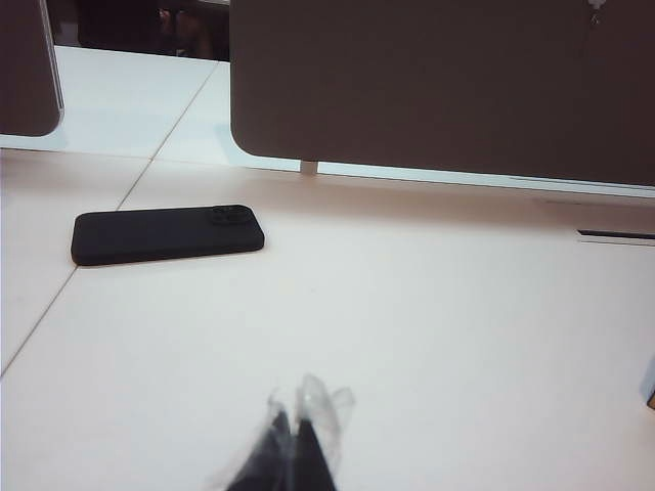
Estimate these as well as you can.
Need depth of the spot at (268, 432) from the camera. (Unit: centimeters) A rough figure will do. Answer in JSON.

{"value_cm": 27}

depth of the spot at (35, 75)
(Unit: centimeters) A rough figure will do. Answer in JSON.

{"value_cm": 51}

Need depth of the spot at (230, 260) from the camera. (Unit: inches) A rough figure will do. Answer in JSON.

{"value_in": 16}

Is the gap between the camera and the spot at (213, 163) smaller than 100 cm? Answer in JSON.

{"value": true}

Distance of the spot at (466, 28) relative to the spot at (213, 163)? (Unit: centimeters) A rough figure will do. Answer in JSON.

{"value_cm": 35}

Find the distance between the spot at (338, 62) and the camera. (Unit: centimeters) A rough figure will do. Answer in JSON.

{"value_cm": 53}

